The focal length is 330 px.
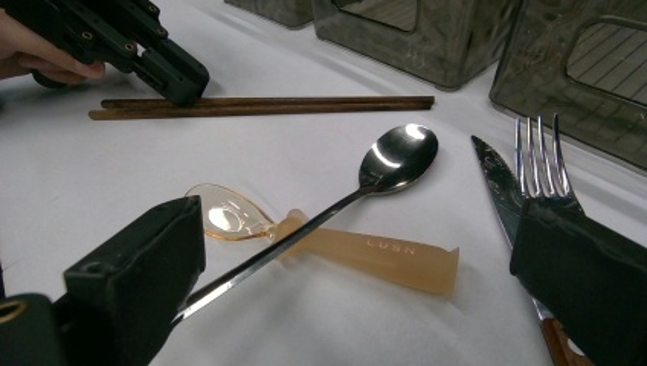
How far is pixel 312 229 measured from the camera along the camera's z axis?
0.482 ft

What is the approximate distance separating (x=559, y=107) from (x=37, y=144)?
1.124ft

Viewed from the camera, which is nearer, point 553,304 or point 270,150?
point 553,304

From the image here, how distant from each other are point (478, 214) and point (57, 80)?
0.317m

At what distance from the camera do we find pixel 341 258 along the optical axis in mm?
144

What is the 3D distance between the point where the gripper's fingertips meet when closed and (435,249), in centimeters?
4.6

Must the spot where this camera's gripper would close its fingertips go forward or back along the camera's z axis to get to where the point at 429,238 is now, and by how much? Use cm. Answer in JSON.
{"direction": "forward", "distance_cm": 3.8}

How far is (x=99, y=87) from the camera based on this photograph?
0.289 meters

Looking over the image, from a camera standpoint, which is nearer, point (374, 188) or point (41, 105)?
point (374, 188)

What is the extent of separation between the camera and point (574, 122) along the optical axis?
173mm

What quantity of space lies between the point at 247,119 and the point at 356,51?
0.110 metres

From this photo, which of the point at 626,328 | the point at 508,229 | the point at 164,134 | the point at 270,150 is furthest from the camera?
the point at 164,134

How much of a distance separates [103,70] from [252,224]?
180mm

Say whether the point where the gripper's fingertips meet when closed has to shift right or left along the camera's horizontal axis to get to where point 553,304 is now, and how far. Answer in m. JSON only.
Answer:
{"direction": "right", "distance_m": 0.044}

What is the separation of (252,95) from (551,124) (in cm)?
19.5

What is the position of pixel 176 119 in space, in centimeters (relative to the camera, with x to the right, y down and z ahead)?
(-10.7, -4.6, 24.0)

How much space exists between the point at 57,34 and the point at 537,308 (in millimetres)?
287

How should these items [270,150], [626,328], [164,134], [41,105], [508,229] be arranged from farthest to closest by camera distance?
1. [41,105]
2. [164,134]
3. [270,150]
4. [508,229]
5. [626,328]

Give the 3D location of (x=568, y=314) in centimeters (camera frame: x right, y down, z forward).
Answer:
(5.4, 2.9, 7.3)

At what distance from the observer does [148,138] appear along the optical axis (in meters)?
0.229

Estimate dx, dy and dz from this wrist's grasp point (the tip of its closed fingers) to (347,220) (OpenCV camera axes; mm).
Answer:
(3, 12, 50)

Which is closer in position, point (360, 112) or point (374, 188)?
point (374, 188)

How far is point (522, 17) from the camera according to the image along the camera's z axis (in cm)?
16.6

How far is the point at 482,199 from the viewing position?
0.531 ft

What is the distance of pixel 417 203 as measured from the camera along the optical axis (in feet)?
0.541

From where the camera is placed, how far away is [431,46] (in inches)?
8.35

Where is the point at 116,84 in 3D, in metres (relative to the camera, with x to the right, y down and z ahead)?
(-0.181, -0.086, 0.289)
